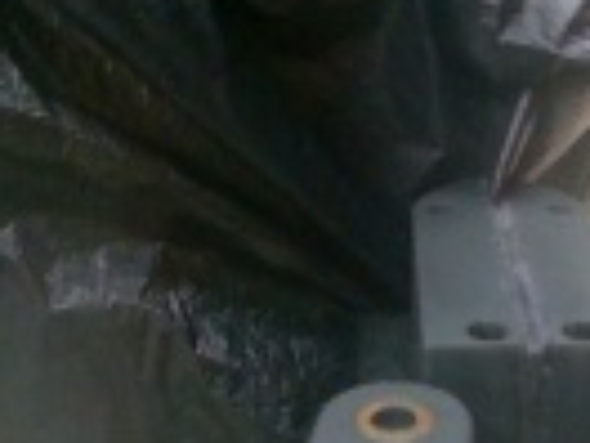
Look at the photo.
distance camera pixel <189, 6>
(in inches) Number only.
4
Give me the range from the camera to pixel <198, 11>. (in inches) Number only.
4
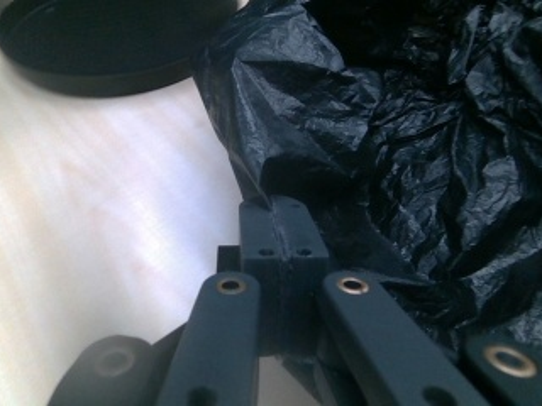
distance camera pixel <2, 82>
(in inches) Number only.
11
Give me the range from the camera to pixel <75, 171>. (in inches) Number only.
8
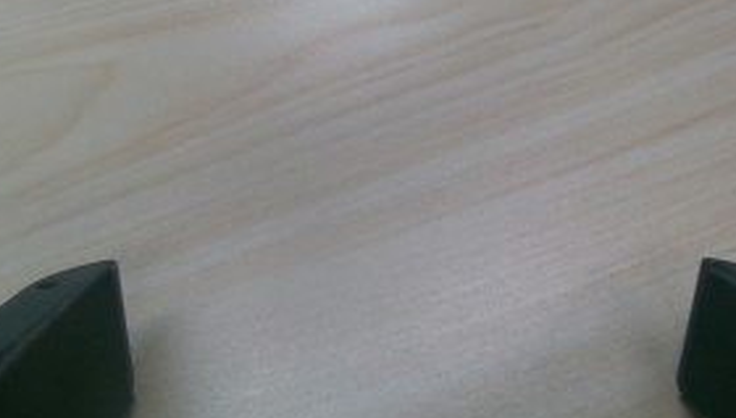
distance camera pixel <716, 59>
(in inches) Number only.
6
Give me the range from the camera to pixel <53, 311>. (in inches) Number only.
3
